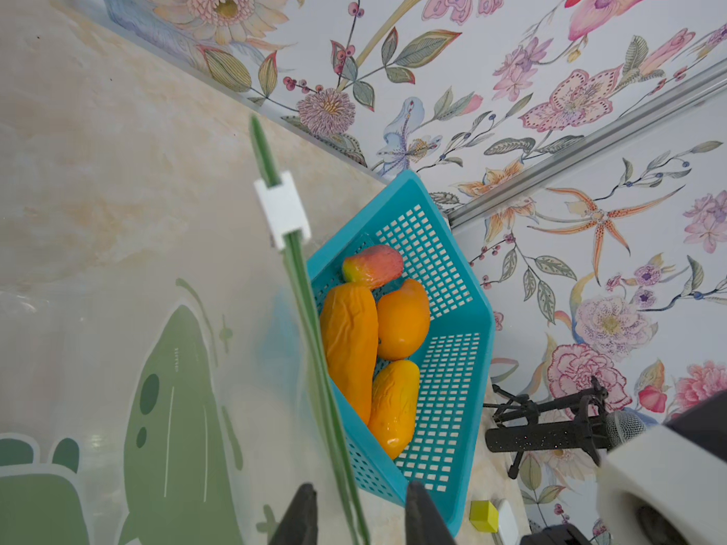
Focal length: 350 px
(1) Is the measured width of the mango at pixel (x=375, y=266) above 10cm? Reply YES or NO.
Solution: NO
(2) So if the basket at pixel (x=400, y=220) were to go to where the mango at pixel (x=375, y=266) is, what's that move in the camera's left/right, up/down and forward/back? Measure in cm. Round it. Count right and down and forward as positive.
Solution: [-4, 7, -8]
